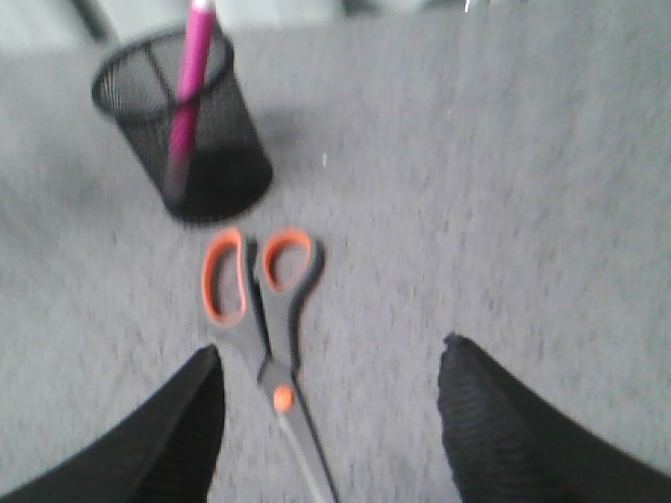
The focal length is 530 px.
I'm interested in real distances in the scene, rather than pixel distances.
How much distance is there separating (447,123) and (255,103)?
16.9 centimetres

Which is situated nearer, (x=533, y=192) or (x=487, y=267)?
(x=487, y=267)

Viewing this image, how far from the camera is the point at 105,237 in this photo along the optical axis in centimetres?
38.4

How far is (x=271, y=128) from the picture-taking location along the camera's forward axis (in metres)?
0.428

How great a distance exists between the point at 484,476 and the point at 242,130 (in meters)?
0.299

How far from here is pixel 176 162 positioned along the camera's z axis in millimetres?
338

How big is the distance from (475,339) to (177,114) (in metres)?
0.208

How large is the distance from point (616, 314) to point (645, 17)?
0.278 metres

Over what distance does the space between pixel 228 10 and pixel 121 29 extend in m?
0.126

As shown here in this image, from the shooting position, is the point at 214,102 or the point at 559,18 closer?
the point at 214,102

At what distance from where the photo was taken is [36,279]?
37.2cm

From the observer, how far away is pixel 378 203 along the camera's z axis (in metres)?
0.350

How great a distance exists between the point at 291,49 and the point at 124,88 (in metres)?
0.203

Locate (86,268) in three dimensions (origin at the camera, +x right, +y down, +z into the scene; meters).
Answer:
(-0.172, 0.011, 0.368)

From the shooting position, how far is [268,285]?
31.1cm

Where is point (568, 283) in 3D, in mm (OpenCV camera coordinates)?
(123, 17, 282)

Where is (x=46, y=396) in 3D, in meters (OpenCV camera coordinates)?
(-0.166, 0.083, 0.309)

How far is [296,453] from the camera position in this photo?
0.254 meters

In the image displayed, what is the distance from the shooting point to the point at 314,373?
0.923ft

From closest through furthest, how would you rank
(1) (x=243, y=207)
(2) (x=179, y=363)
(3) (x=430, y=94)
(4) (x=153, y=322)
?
(2) (x=179, y=363), (4) (x=153, y=322), (1) (x=243, y=207), (3) (x=430, y=94)

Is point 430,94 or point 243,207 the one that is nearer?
point 243,207

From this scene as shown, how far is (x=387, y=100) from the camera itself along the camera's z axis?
419 millimetres

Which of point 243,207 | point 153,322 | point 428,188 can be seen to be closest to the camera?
point 153,322
